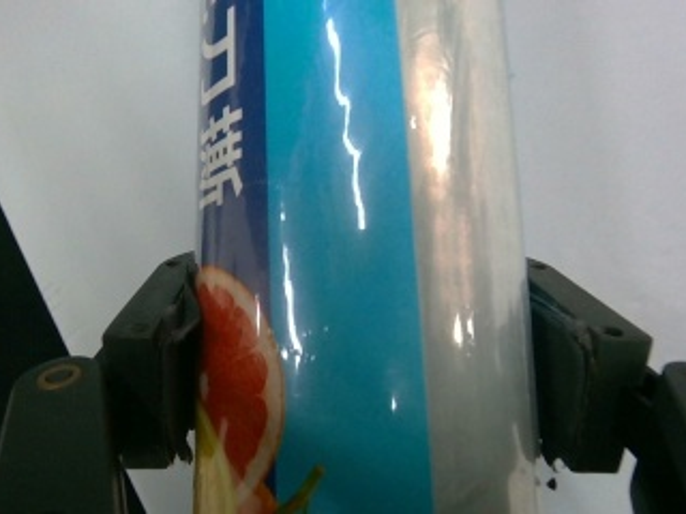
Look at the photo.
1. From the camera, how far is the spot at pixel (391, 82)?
68 millimeters.
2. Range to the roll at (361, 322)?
65 millimeters.
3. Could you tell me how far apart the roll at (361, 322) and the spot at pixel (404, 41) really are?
41 millimeters.
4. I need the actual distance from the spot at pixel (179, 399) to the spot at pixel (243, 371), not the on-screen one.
13 millimeters.
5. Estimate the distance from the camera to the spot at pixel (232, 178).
72 millimeters.
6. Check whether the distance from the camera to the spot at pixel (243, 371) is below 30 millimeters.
No.
